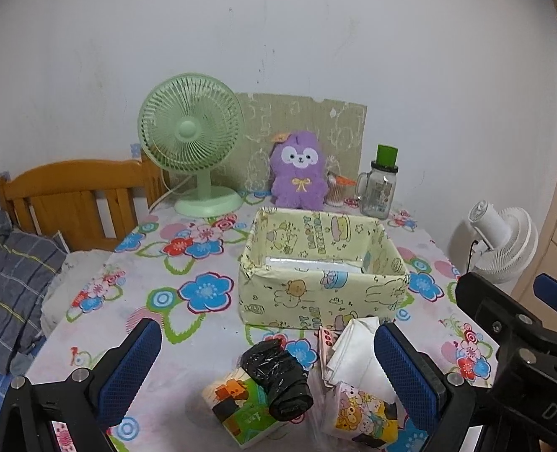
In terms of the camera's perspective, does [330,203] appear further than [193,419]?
Yes

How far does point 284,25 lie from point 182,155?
1.471ft

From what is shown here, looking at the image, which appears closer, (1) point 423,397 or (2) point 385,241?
(1) point 423,397

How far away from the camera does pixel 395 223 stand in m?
0.62

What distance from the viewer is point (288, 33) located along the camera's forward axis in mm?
543

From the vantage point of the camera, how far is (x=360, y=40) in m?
0.54

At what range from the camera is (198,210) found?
22.96 inches

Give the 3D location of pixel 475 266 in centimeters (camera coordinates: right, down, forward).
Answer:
(67.3, 12.1, 68.4)

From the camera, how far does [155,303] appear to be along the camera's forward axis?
0.33m

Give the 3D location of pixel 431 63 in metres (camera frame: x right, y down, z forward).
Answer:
(0.458, -0.492, 0.554)

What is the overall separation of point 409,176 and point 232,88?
0.58m

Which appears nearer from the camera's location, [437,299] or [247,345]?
[247,345]

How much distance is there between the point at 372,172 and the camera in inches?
23.66

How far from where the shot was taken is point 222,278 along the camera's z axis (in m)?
0.39

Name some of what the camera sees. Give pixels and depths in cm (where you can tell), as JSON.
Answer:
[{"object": "box", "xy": [318, 294], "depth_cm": 27.1}, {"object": "glass jar", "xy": [379, 193]}]

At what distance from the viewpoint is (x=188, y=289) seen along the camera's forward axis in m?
0.36

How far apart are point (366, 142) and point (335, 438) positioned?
2.295 ft

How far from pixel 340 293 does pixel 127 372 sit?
0.24 m
